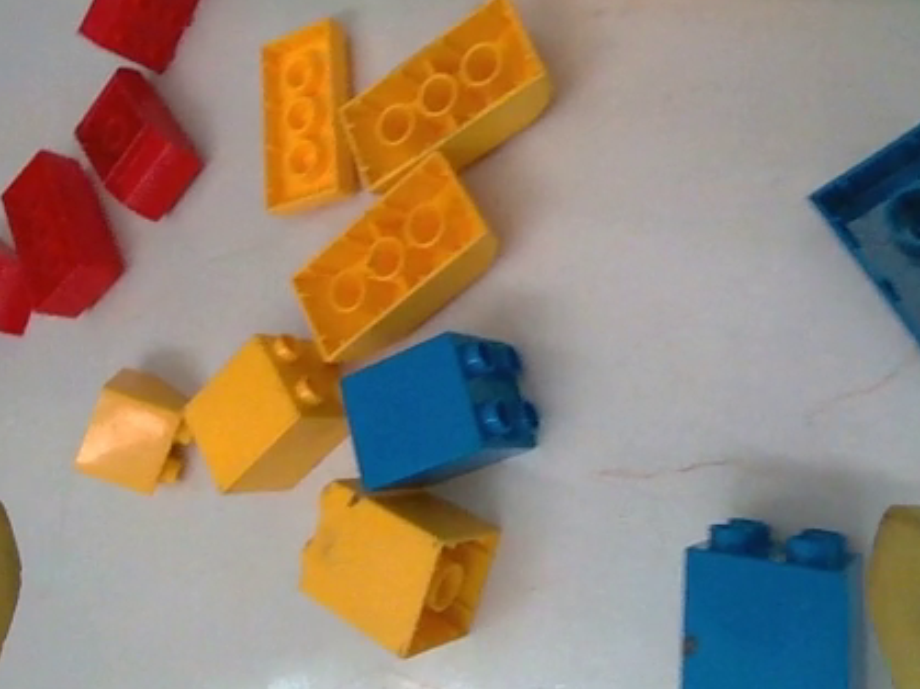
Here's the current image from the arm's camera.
Grasp planning: width of the yellow brick seen at x=398, y=560? 2 inches
From the camera's point of view, is the yellow brick seen at x=398, y=560 or the blue cube seen at x=773, y=615 farther away? the yellow brick
